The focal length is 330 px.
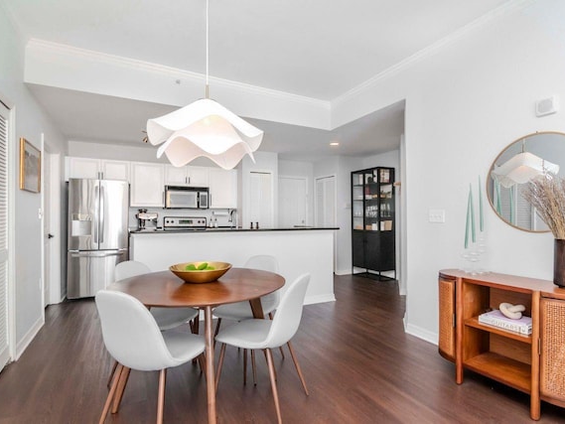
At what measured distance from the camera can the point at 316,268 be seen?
442 centimetres

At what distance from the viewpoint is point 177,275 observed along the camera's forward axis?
2212 millimetres

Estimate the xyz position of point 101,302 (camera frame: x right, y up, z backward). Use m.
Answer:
(-0.85, -0.43, -1.59)

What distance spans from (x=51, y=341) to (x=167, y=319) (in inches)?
60.9

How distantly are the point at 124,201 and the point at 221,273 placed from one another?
3.40 metres

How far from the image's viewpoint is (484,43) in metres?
2.60

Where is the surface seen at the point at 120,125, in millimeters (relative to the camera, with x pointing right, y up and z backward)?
(-2097, 1121, -4370)

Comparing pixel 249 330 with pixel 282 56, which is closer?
pixel 249 330

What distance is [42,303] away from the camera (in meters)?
3.59

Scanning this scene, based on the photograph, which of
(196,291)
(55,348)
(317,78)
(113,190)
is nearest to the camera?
(196,291)

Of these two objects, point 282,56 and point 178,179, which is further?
point 178,179

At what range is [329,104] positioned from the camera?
14.5 ft

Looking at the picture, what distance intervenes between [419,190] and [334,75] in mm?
1537

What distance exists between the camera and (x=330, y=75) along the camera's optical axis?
3.60m

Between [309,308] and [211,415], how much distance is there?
251cm

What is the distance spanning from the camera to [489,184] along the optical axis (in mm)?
2556

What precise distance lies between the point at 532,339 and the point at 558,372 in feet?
0.62

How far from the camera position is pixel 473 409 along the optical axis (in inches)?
76.4

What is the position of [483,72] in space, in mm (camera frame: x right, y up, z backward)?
(1597, 1106, -2614)

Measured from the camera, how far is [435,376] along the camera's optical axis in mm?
2341

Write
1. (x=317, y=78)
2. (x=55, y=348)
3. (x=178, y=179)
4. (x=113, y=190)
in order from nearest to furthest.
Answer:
(x=55, y=348) → (x=317, y=78) → (x=113, y=190) → (x=178, y=179)

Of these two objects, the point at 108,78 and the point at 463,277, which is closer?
the point at 463,277

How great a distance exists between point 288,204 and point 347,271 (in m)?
1.84
